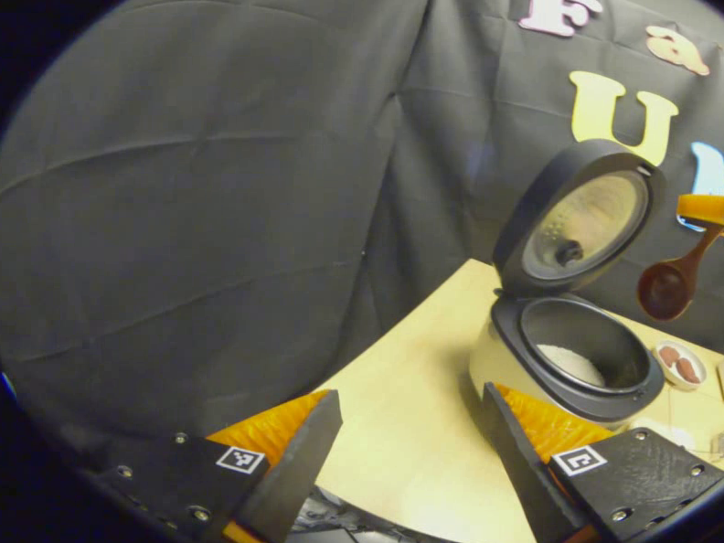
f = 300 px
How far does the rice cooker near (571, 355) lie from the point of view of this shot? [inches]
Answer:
14.8in
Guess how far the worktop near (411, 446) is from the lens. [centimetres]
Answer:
31.2cm
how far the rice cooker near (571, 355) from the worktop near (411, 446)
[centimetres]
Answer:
31.1cm
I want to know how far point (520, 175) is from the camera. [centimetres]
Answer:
71.2cm
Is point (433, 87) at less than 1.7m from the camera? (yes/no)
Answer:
yes
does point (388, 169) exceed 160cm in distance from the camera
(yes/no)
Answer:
no
